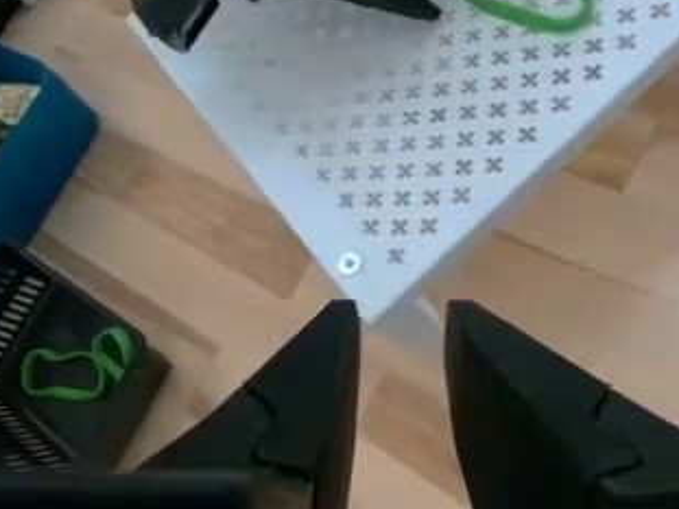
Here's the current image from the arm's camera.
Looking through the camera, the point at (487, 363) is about eight centimetres away.
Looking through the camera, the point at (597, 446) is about six centimetres away.
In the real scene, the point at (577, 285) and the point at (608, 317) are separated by two centimetres, point to point.
